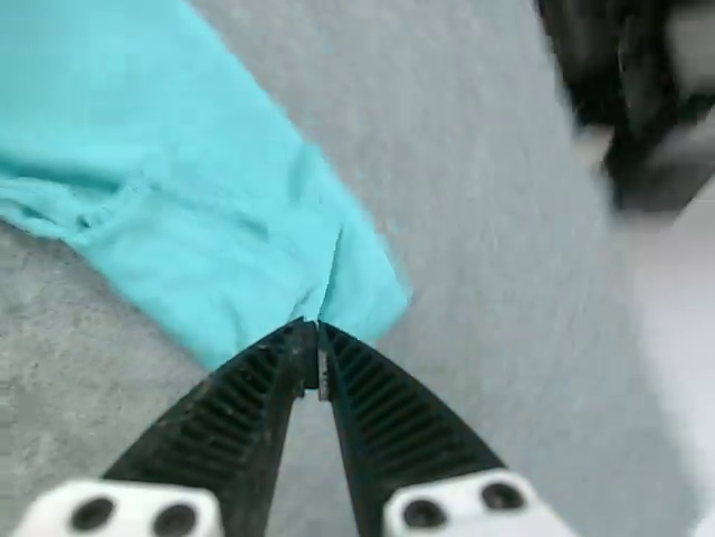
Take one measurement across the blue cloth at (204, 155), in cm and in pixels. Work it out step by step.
Real size ≈ 12.7 cm
Opposite edges: (87, 260), (268, 99)
Size in the image = √((268 − 87)² + (260 − 99)²) = 242 px
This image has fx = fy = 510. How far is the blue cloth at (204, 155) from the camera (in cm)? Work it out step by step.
Depth = focal length × real size / size in the image = 510 × 12.7 / 242 = 26.8 cm
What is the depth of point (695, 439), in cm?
46.9
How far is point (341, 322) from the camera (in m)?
0.31
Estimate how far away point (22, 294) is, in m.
0.24
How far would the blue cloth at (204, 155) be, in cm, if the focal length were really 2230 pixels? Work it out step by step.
Depth = focal length × real size / size in the image = 2230 × 12.7 / 242 = 117.0 cm
